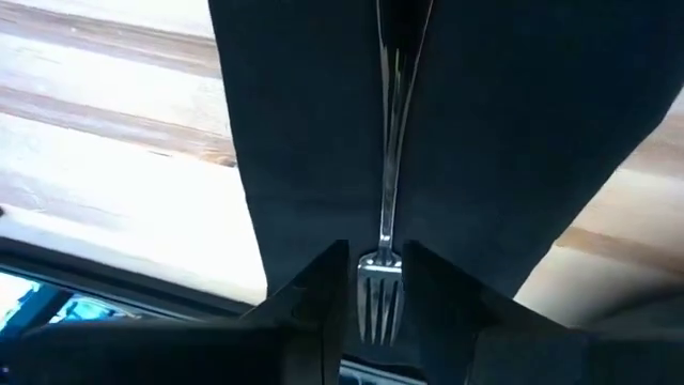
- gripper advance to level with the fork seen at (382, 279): 1.7 inches
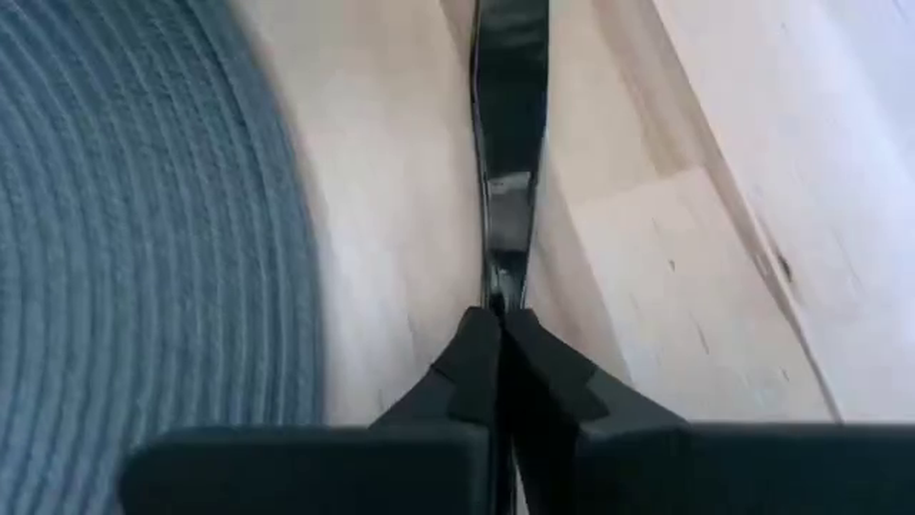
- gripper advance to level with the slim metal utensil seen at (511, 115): 0.9 inches
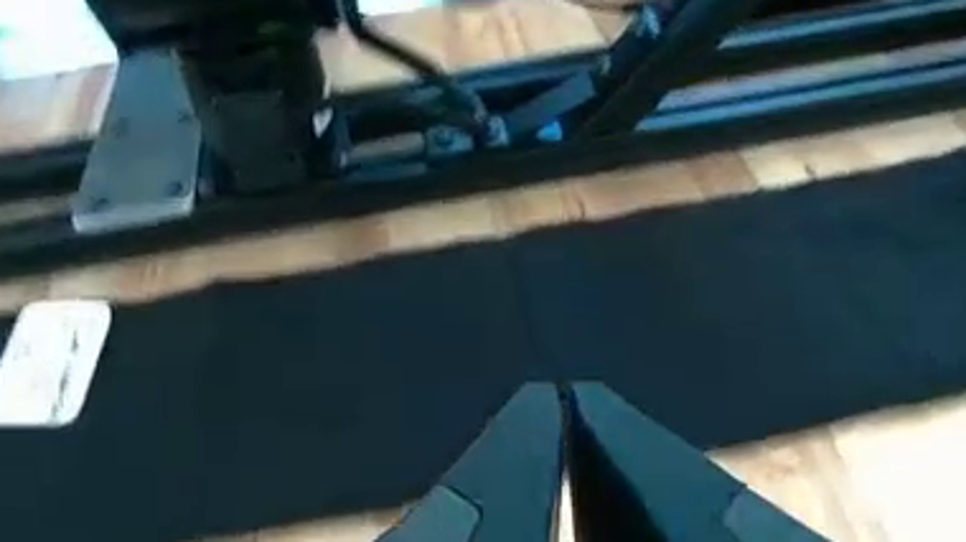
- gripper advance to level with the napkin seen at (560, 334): 7.2 inches
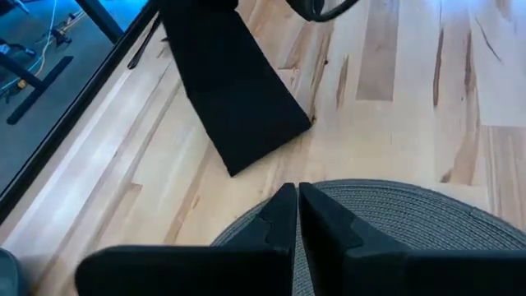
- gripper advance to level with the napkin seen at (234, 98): 11.7 inches
